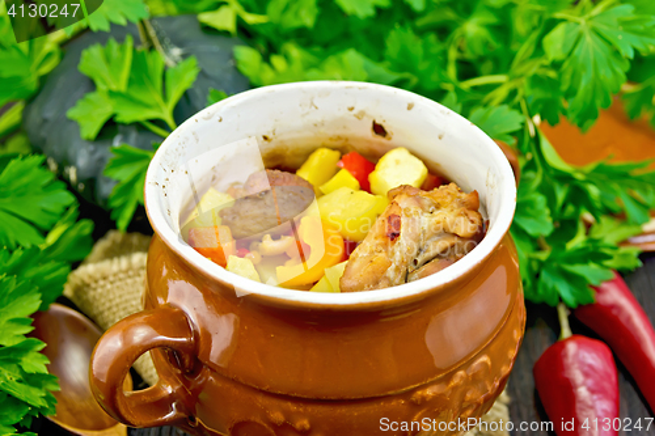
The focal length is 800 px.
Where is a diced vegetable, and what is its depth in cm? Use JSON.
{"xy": [351, 211], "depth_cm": 30.3}
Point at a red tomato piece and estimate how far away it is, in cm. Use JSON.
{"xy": [212, 242], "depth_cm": 28.8}
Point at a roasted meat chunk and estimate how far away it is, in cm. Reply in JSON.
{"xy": [414, 237], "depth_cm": 28.2}
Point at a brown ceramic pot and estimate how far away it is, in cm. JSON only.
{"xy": [300, 330], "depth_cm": 24.9}
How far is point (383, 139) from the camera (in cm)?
32.8
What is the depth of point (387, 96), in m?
0.31
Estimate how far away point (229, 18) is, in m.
0.45
